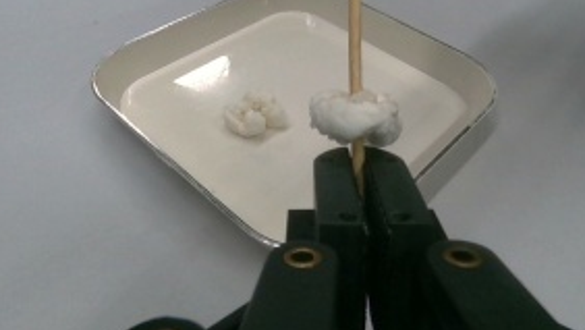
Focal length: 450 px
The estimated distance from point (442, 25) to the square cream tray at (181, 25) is 6 in.
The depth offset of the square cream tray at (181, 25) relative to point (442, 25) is -2 in.
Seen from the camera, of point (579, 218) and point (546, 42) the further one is point (546, 42).
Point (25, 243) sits 7 in from the camera.
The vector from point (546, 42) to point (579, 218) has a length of 6 in.
